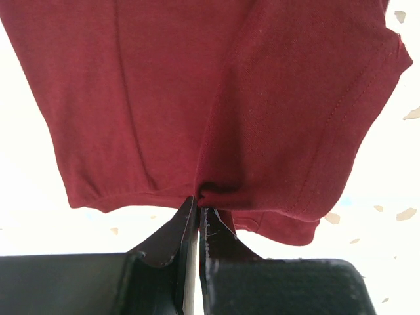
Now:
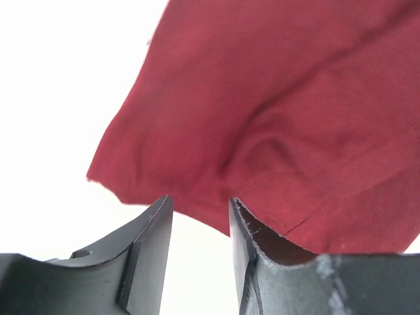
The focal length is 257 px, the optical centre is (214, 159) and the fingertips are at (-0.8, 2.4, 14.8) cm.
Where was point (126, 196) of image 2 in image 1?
[104, 207]
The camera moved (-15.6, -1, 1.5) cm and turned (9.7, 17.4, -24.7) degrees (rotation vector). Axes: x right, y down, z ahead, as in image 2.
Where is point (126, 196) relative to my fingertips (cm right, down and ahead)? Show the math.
In image 1: (104, 207)
Lens distortion: small
Corrected for the turn = (104, 207) rotated by (-9.7, -17.4, 24.7) degrees = (-35, 184)
Disparity in x = -35 - 126 = -161 px
Pixels from centre = -35 - 214 = -249 px
Depth = (focal length * move right - pixels from centre * move ahead) / disparity = (257 * (-15.6) - (-249) * 1.5) / (-161) = (-4009.2 - (-373.5)) / (-161) = -3635.7 / (-161) = 22.6 cm
Right of the camera = (x - centre x) * depth / focal length = (126 - 214) * 22.6 / 257 = -7.7 cm
Down from the camera = (y - centre y) * depth / focal length = (196 - 159) * 22.6 / 257 = 3.3 cm
From the fingertips = (right, down, depth) - fingertips = (-7.7, 3.3, 22.6) - (-0.8, 2.4, 14.8) = (-6.9, 0.9, 7.8) cm
Between the fingers? no
